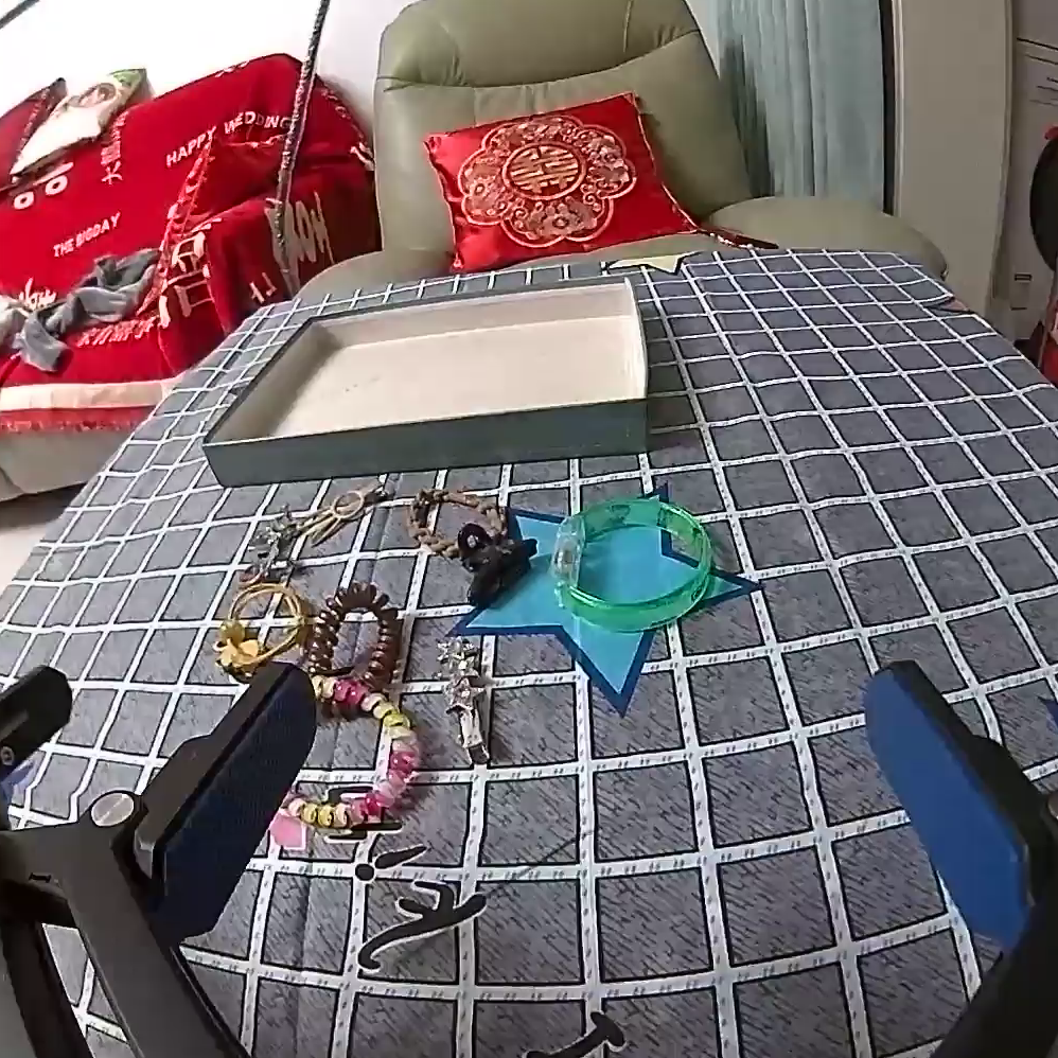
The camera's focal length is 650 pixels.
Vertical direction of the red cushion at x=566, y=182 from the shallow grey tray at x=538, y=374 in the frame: up
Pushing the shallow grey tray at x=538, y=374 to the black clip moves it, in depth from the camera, closer
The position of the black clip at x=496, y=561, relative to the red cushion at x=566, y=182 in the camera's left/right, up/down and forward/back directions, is 0.5cm to the left, 55.2cm down and 74.3cm back.
